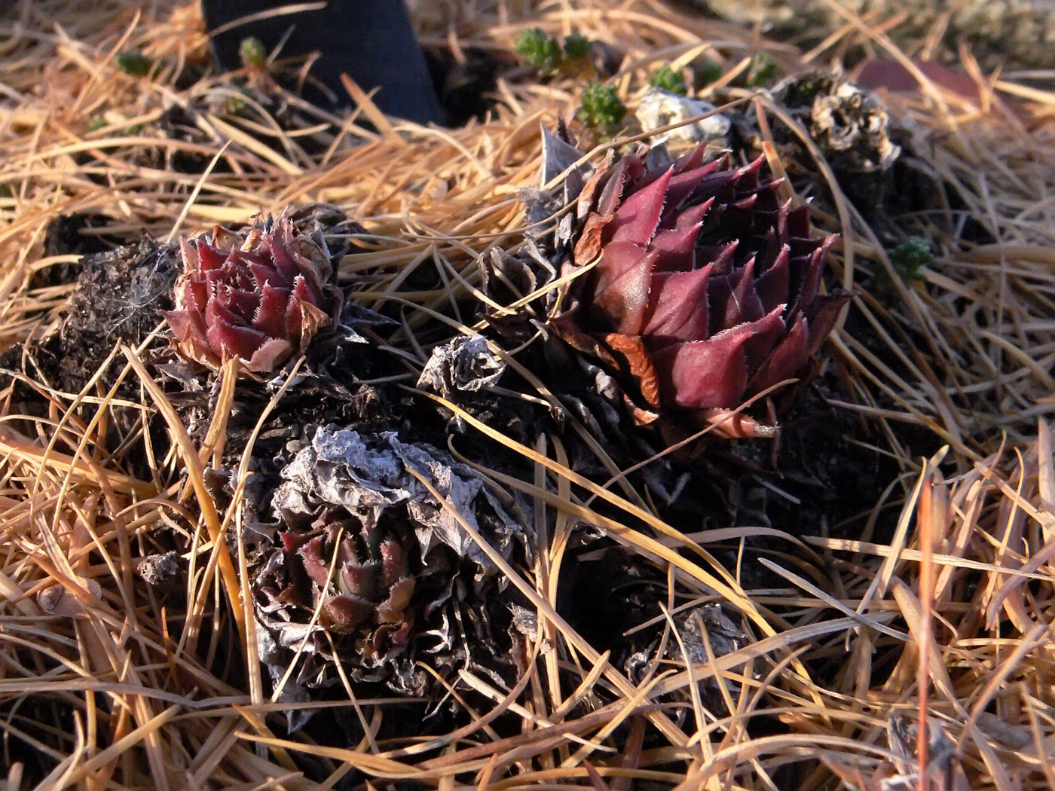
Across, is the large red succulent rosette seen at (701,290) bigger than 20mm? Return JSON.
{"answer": true}
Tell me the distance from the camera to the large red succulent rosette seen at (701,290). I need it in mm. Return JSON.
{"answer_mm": 177}
